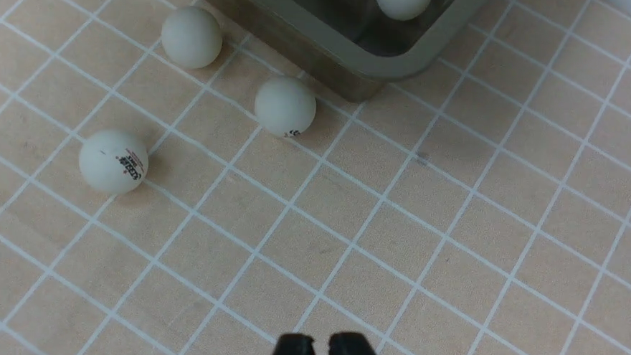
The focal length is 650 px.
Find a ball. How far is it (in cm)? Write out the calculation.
Position in the image: (114, 153)
Edges: (79, 162), (148, 162)
Size in the image = 148 - 79 = 69 px
Actual size ~ 3.9 cm
Distance from the camera = focal length * actual size / size in the image = 650 * 3.9 / 69 = 36.7 cm
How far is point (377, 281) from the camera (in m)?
0.407
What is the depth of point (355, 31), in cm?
47.0
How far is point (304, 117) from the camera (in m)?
0.415
